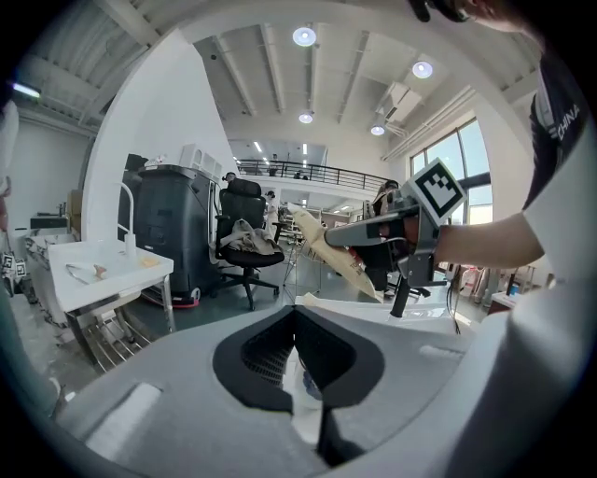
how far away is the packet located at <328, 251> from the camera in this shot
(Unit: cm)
about 20.1cm
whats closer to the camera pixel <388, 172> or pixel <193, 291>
pixel <193, 291>
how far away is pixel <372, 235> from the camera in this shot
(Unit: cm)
about 16.4cm
